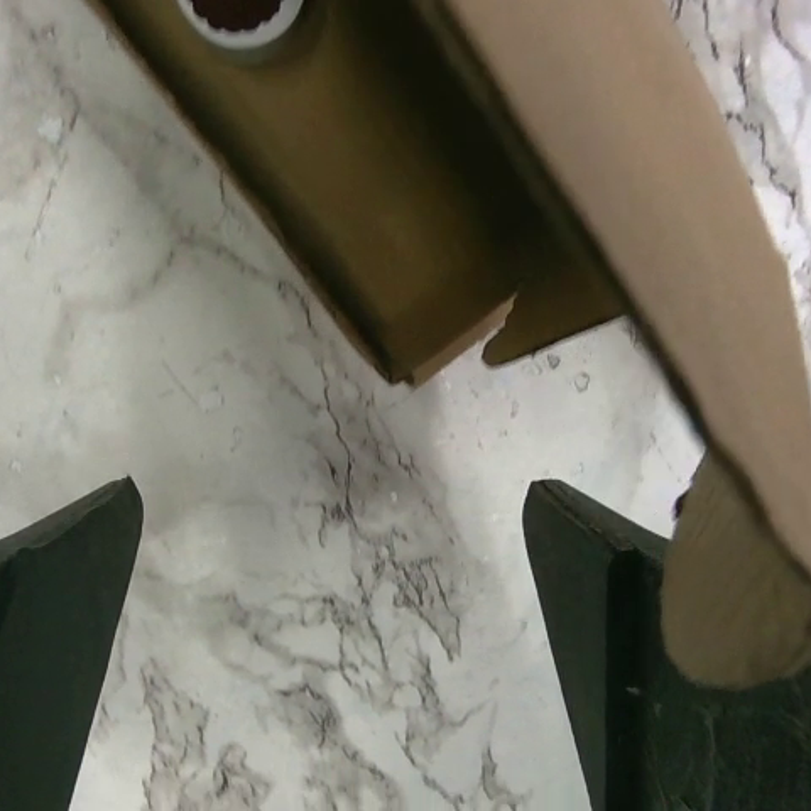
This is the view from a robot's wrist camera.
Tell the distance of the fingers tips to the carton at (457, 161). Use inches. -> 3.8 in.
